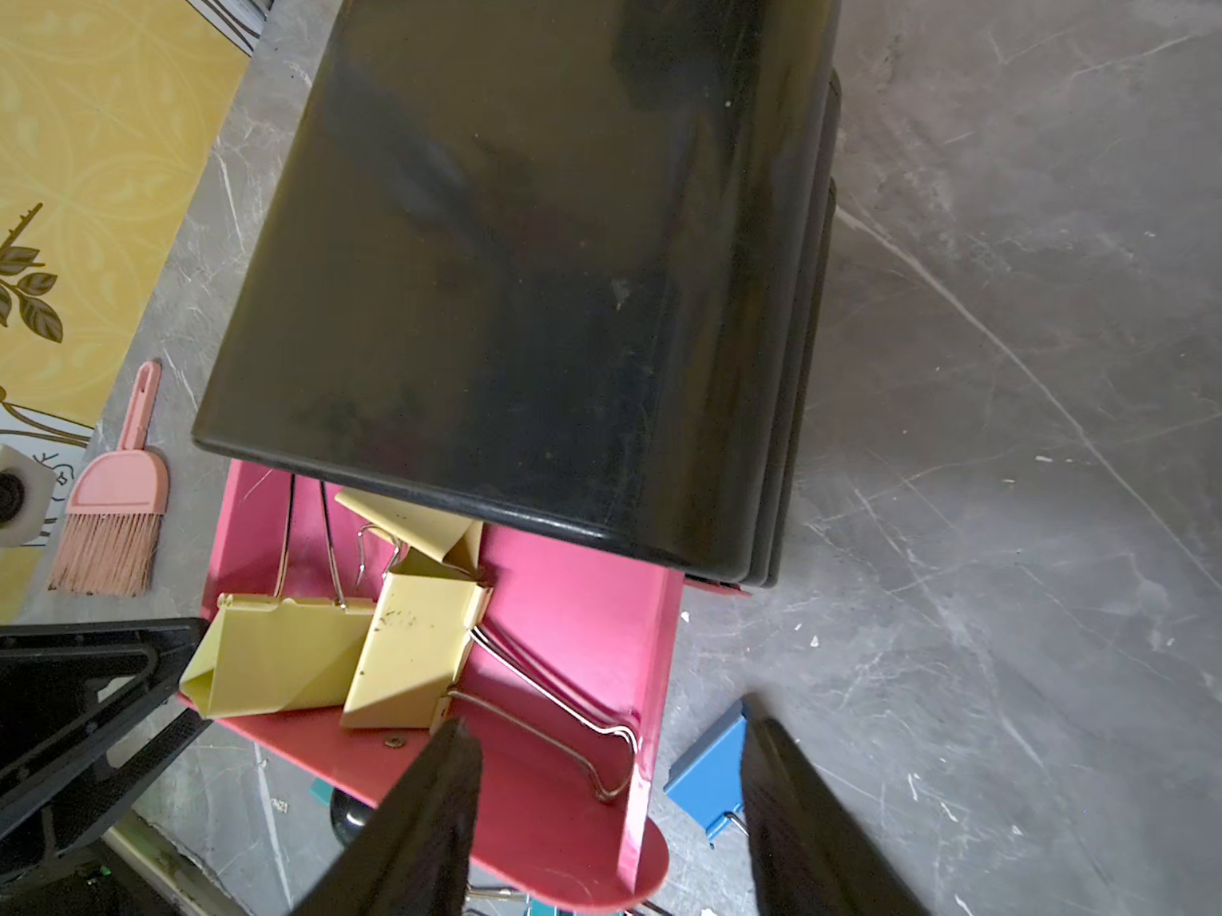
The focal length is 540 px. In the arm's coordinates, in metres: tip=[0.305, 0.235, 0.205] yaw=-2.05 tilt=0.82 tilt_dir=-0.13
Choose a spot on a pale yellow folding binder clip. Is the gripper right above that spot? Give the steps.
Pale yellow folding binder clip: at (277, 654)
Spot straight below the gripper: (666, 708)
Error right in the picture ≈ -0.125 m
Error up in the picture ≈ 0.009 m
Picture right, in the arm's axes = (cos(yaw), sin(yaw)) = (cos(-2.05), sin(-2.05)) = (-0.461, -0.887)
Picture up, in the arm's axes = (-sin(yaw), cos(yaw)) = (0.887, -0.461)
Move = error right × picture right + error up × picture up = -0.125 × (-0.461, -0.887) + 0.009 × (0.887, -0.461) = (0.066, 0.107) m
Target = tip + move = (0.305, 0.235) + (0.066, 0.107) = (0.371, 0.342) m
Distance to move = √(0.066² + 0.107²) = 0.126 m
Lined up (within 0.02 m)? 0.126 ≥ 0.02, so no
